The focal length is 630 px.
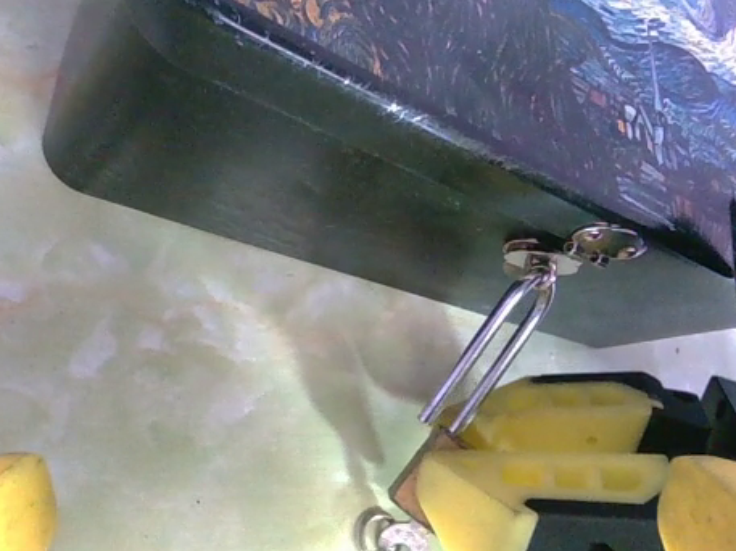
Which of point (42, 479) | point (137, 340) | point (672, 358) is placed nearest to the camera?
point (42, 479)

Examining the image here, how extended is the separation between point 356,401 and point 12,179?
114 millimetres

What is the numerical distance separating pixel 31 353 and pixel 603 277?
0.156 meters

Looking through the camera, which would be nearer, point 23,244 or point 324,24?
point 324,24

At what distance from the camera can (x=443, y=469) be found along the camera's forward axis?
0.167 meters

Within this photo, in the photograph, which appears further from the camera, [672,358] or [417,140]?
[672,358]

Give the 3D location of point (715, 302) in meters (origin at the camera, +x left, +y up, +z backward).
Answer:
(-0.110, -0.008, -0.202)

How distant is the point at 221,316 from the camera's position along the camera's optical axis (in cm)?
17.5

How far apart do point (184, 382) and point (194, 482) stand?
25 mm

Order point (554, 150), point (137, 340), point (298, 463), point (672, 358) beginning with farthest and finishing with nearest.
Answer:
point (672, 358) > point (298, 463) > point (137, 340) > point (554, 150)

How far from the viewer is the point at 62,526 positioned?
0.140 m

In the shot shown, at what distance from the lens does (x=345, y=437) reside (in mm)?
191

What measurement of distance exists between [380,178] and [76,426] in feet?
0.299

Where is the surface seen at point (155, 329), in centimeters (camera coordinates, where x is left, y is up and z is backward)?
(5.5, -1.4, -16.3)

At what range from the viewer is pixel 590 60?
0.158m

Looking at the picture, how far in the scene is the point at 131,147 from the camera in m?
0.136

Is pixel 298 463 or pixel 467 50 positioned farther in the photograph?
pixel 298 463

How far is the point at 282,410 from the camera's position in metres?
0.180

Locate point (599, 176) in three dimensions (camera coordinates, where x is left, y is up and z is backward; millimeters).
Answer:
(-54, 23, -148)

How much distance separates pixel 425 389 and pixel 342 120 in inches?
4.84

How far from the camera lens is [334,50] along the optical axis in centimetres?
10.5

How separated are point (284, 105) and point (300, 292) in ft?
0.291

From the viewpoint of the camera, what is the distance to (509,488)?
0.155 m
